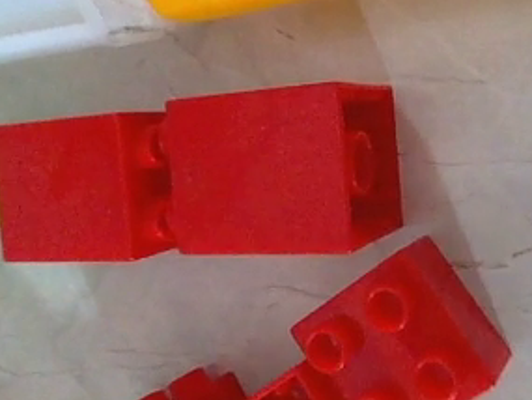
1. If something struck the red lego at column 81, row 182 on its right as seen in the photo, would the red lego at column 81, row 182 move toward the middle or the edge of the frame?
[A] the edge
[B] the middle
[A]
2. Knock the red block at column 288, row 169 into the red lego at column 81, row 182: which way does the red lego at column 81, row 182 go on camera, right or left?
[A] right
[B] left
[B]
